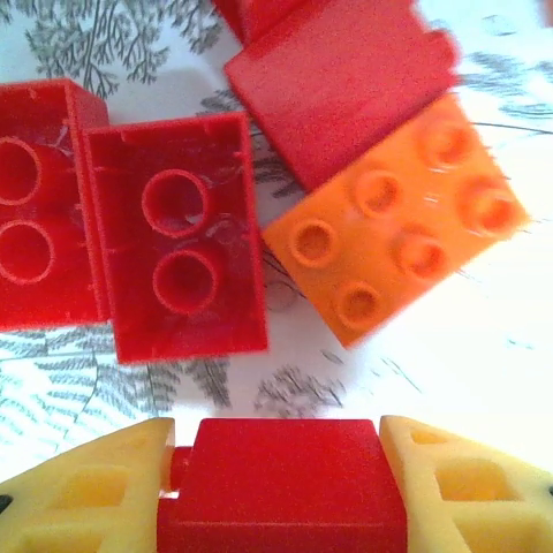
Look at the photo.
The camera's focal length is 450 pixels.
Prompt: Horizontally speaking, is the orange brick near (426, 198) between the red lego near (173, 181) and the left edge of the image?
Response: No.

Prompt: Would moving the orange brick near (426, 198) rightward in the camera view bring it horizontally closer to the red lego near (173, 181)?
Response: No.

